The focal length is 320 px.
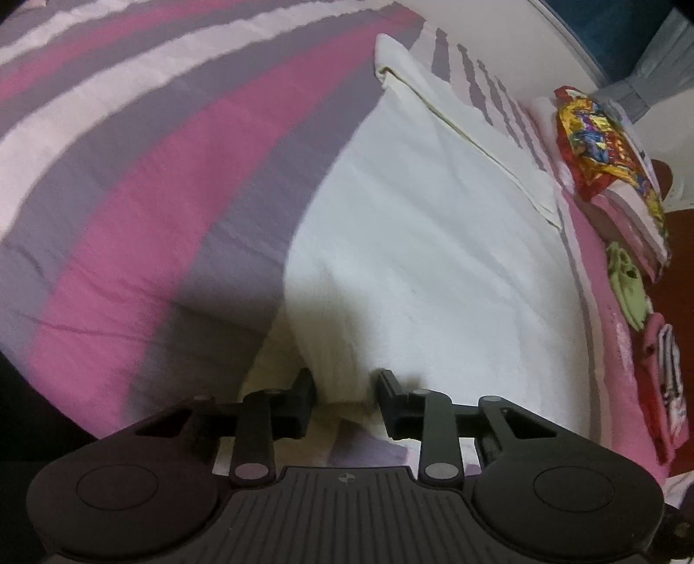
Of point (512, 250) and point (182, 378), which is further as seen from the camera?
point (512, 250)

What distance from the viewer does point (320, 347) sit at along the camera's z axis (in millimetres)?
149

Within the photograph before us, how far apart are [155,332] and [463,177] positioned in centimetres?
30.6

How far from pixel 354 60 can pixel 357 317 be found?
1.138ft

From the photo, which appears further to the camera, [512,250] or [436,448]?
[512,250]

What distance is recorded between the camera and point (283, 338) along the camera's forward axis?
0.146 meters

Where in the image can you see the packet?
[603, 143]

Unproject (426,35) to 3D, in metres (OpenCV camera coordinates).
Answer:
(0.239, -0.805, 0.716)

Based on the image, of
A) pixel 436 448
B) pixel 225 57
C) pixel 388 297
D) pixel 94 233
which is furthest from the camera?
pixel 225 57

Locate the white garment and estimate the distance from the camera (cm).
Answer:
(434, 260), 21.6 cm

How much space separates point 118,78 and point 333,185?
18.2 centimetres

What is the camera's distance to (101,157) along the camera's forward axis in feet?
0.393

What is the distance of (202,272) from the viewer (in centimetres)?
13.5

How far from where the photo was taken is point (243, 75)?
0.671 feet

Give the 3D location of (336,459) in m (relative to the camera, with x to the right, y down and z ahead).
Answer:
(-0.005, 0.074, 0.140)

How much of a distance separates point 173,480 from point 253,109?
22.2 cm

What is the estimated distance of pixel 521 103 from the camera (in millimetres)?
1034

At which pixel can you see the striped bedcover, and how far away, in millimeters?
(152, 174), 134 millimeters

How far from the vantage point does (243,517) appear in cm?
4.6

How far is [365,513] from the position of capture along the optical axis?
49 millimetres
